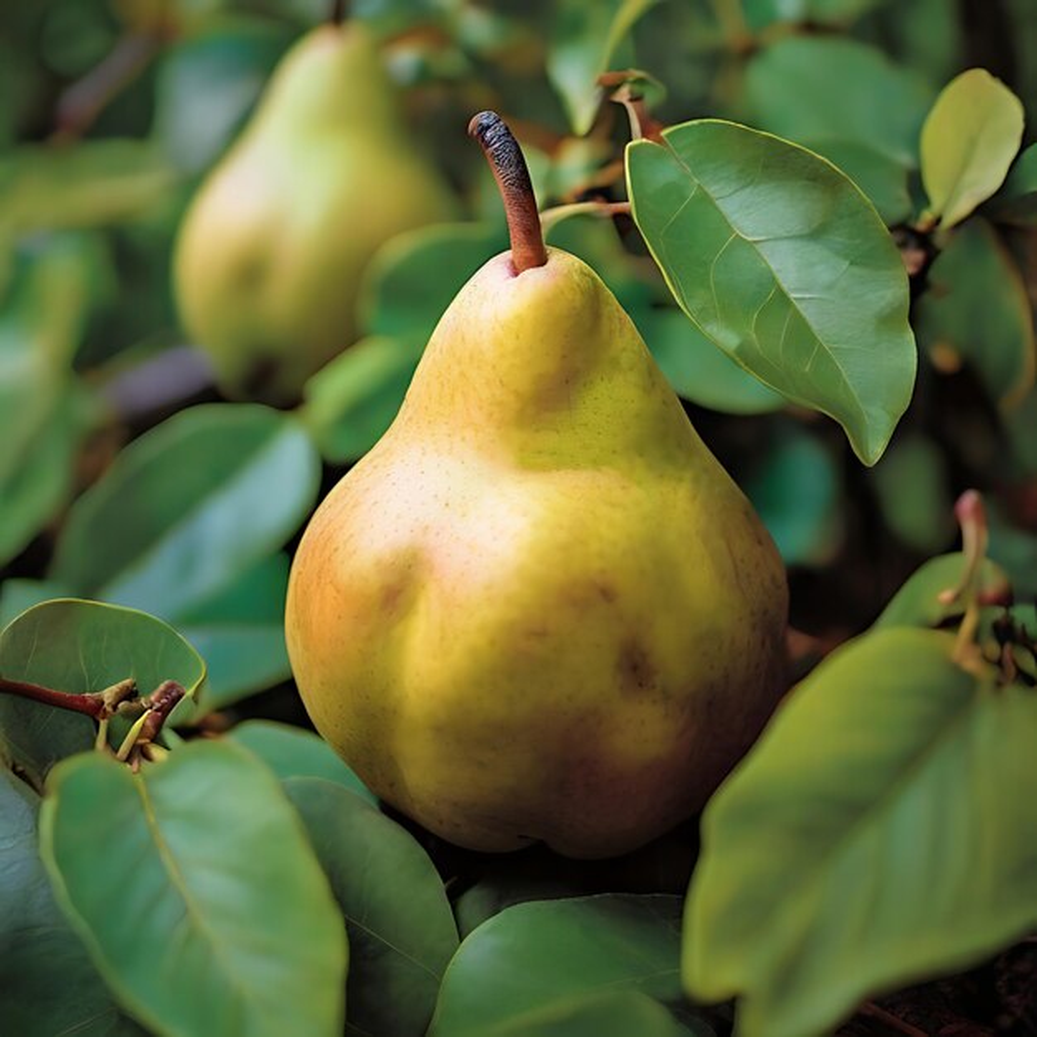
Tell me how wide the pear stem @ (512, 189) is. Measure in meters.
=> Approximately 0.005 meters.
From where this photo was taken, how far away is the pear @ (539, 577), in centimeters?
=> Approximately 30.7 centimeters.
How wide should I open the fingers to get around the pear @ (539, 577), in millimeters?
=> Approximately 76 millimeters.
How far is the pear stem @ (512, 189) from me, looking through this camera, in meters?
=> Approximately 0.327 meters.
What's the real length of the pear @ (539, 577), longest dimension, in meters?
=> Approximately 0.115 meters.
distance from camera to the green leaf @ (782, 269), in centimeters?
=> Approximately 31.9 centimeters.
